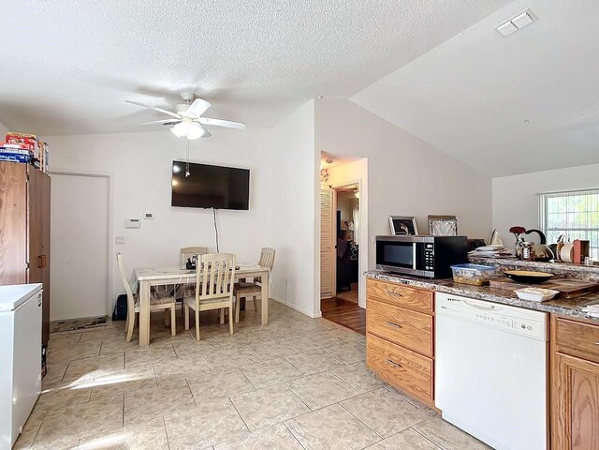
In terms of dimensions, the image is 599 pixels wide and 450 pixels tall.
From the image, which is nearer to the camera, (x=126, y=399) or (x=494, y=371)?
(x=494, y=371)

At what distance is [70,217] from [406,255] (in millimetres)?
4378

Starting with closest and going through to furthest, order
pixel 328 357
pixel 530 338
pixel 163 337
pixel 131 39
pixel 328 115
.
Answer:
pixel 530 338
pixel 131 39
pixel 328 357
pixel 163 337
pixel 328 115

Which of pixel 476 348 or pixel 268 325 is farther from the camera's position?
pixel 268 325

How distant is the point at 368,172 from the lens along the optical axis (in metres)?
4.90

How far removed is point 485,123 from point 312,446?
4789mm

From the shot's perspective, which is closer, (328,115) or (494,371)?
(494,371)

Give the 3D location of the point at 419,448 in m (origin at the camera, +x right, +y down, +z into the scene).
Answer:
(0.68, 1.26, 1.76)

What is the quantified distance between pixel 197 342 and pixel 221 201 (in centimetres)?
238

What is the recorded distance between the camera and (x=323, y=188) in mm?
5633

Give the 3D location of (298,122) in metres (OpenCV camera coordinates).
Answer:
(-0.02, -1.61, 4.88)

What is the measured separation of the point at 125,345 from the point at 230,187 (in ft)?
9.04

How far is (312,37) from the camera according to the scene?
263 centimetres

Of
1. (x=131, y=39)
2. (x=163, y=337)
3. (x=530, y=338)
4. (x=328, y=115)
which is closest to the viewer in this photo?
(x=530, y=338)

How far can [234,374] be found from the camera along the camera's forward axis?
266 centimetres

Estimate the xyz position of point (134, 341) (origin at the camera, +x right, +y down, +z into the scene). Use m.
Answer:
(-1.81, 1.28, 3.41)

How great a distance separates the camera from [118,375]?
2625mm

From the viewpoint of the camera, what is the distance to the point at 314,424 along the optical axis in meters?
1.98

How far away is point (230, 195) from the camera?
5168mm

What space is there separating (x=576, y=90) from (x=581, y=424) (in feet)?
12.5

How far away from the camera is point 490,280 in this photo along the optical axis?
6.76 ft

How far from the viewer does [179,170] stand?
477 centimetres

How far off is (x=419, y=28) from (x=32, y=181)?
3.61 meters
